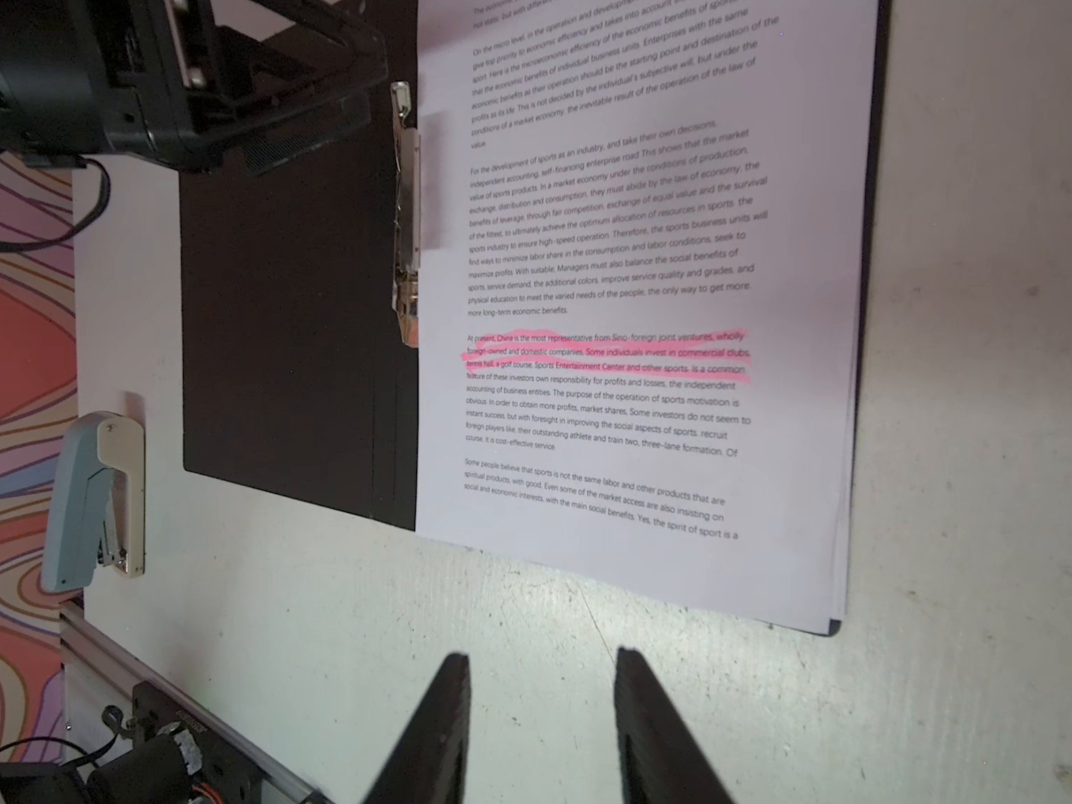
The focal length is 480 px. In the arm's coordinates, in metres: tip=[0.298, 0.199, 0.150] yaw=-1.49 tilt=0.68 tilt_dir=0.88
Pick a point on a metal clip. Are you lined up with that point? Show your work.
Metal clip: pixel (408, 137)
Going straight down, the gripper lands at: (684, 522)
Error right in the picture ≈ -0.157 m
Error up in the picture ≈ 0.195 m
Picture right, in the arm's axes = (cos(yaw), sin(yaw)) = (cos(-1.49), sin(-1.49)) = (0.081, -0.997)
Picture up, in the arm's axes = (-sin(yaw), cos(yaw)) = (0.997, 0.081)
Move = error right · picture right + error up · picture up = -0.157 · (0.081, -0.997) + 0.195 · (0.997, 0.081) = (0.182, 0.172) m
Goal = tip + move = (0.298, 0.199) + (0.182, 0.172) = (0.480, 0.371) m
Distance to move = √(0.182² + 0.172²) = 0.250 m
Lined up (within 0.02 m)? 0.250 ≥ 0.02, so no
